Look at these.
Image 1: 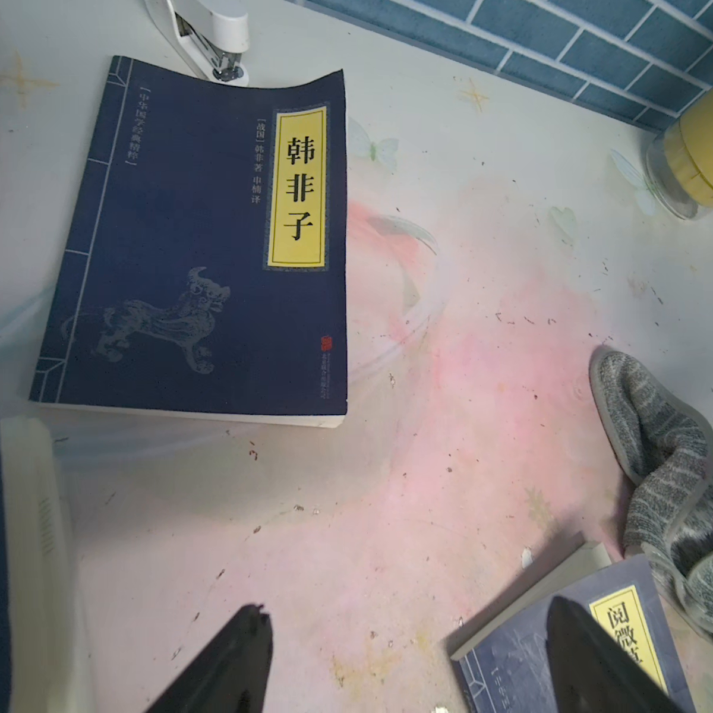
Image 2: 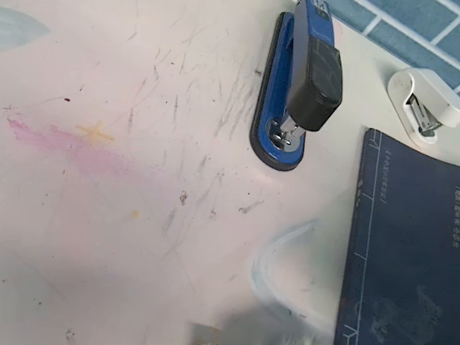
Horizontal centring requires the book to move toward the left.
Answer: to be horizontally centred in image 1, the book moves right.
